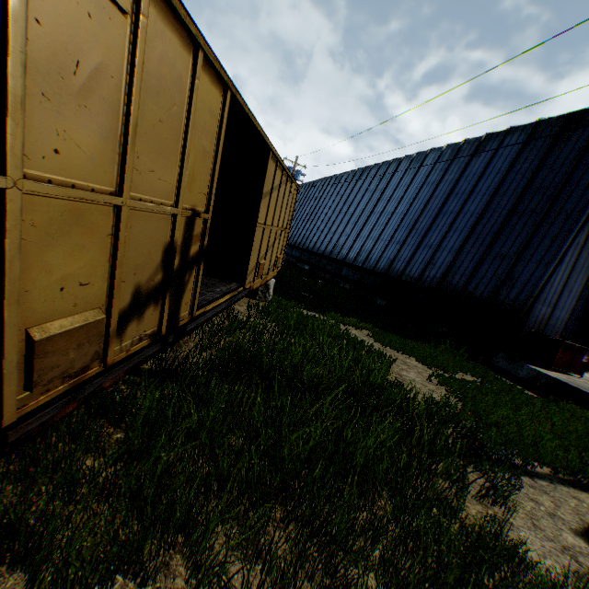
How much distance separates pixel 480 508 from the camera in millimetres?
3391

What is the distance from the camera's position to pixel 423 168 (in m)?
20.8

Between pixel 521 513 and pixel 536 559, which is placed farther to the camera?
pixel 521 513

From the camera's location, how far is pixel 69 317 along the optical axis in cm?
217

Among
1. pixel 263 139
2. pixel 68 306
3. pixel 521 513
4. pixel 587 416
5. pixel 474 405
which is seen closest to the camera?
pixel 68 306

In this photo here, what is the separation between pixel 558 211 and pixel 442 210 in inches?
240

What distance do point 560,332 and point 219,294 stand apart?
49.4 ft

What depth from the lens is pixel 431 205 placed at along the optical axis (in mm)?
18391

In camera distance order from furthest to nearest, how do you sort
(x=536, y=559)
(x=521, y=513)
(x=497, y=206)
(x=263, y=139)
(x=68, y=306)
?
(x=497, y=206) > (x=263, y=139) > (x=521, y=513) > (x=536, y=559) > (x=68, y=306)

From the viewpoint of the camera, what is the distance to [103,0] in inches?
72.7

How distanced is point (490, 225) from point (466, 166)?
5.33m

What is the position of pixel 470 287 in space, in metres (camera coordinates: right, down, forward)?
(8.13, -0.32, 13.59)

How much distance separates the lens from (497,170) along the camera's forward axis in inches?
602

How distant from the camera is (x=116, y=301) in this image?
2.58 m

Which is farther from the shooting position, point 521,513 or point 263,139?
point 263,139

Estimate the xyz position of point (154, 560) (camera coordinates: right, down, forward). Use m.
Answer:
(-0.85, 1.60, 1.77)

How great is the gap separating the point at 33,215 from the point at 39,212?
0.04m

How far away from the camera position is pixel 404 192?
21344 millimetres

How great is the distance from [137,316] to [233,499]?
193 cm

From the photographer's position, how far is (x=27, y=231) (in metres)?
1.73

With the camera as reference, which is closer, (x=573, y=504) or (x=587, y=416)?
(x=573, y=504)

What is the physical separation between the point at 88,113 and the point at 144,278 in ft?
4.83

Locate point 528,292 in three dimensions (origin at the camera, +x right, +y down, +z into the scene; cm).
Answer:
(908, -9, 1141)
